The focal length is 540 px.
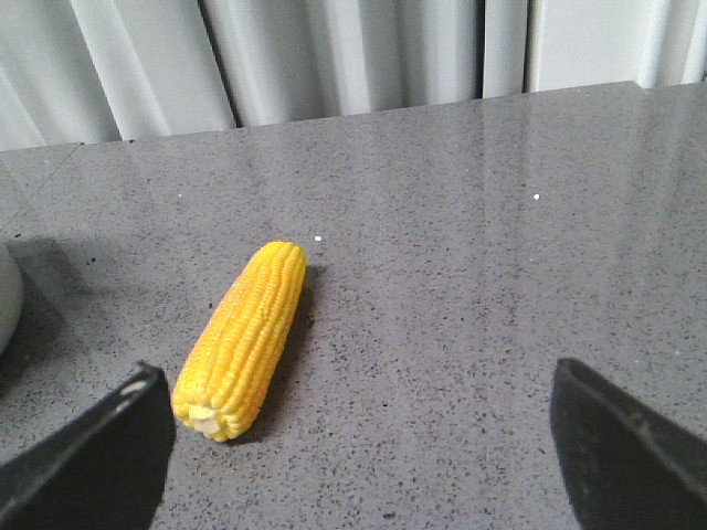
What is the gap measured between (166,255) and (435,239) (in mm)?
236

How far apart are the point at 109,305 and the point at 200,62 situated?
0.325 m

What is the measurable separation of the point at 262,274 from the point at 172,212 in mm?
212

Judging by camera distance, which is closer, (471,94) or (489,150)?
(489,150)

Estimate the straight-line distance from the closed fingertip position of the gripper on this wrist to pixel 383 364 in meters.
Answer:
0.236

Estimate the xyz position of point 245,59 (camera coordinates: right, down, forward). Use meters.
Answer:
(-0.129, -0.224, 0.625)

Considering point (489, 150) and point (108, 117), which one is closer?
point (489, 150)

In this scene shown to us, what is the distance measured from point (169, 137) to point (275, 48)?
17.5 cm

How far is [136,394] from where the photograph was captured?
9.4 cm

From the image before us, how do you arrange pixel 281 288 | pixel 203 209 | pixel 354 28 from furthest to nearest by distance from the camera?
1. pixel 354 28
2. pixel 203 209
3. pixel 281 288

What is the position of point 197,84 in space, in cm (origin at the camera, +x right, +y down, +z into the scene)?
(-18.9, -19.9, 64.0)

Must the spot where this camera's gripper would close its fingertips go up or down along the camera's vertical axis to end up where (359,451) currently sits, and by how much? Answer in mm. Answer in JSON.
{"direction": "down", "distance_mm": 79}

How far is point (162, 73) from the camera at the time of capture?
2.059 feet

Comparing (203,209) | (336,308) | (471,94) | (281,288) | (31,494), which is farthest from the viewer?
(471,94)

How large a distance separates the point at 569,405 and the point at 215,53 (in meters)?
0.634

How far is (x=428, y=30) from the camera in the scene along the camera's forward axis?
2.013 feet

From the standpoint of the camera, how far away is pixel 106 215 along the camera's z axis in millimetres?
547

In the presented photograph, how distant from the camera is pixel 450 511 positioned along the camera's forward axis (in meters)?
0.272

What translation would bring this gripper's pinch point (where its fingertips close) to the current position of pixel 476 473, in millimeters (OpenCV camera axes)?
(62, 83, 168)

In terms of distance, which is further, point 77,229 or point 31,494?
point 77,229

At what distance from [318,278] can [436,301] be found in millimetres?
96

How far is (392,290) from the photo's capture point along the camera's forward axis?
40.3 centimetres

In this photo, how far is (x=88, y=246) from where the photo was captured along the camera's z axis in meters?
0.507

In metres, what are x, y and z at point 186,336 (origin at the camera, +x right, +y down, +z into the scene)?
(-0.125, 0.060, 0.395)

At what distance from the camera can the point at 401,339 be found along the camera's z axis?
1.194 feet

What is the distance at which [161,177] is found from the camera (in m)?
0.596

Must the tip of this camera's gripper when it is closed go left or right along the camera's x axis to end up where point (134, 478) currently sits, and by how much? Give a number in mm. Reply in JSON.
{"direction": "left", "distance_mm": 36}
